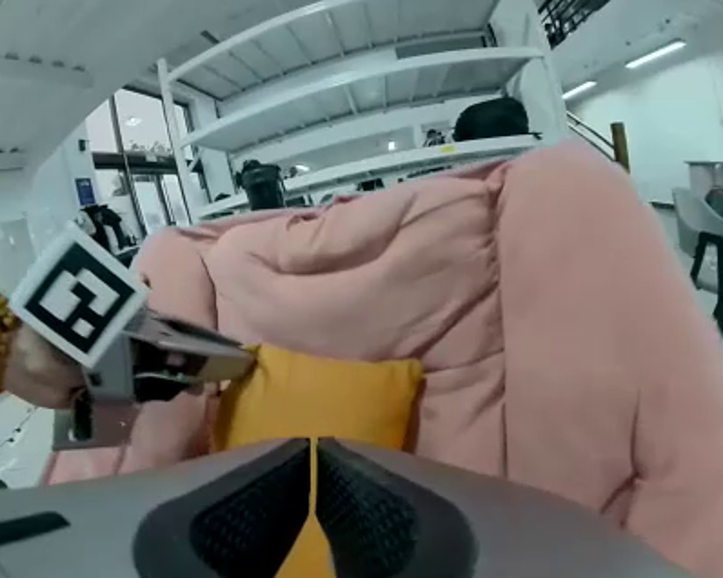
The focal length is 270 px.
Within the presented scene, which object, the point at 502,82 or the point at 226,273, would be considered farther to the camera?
the point at 502,82

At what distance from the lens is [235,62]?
1282mm

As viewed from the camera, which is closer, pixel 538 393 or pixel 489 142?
pixel 538 393

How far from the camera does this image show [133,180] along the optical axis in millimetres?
4159

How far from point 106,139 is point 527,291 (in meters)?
6.504

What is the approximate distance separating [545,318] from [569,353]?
0.126 ft

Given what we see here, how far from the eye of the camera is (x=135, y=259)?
0.345 meters

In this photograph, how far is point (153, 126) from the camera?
4.629 metres

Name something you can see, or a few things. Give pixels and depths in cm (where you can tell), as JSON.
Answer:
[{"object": "pink backrest", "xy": [465, 279], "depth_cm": 28.3}, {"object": "cushion", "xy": [322, 397]}]

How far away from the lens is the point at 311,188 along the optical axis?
4.848 feet

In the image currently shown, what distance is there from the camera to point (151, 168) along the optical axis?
4.595m

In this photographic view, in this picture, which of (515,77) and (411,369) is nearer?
(411,369)

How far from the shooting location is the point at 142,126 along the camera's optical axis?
4.335 meters

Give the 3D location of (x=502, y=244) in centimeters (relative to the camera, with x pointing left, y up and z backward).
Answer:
(-15.0, 4.7, -28.3)

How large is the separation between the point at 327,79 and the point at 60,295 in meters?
1.443

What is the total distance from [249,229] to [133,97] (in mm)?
7179

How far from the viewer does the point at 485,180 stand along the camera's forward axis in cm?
30.6

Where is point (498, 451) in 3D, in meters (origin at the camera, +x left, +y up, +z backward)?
(-0.140, -0.156, -0.239)
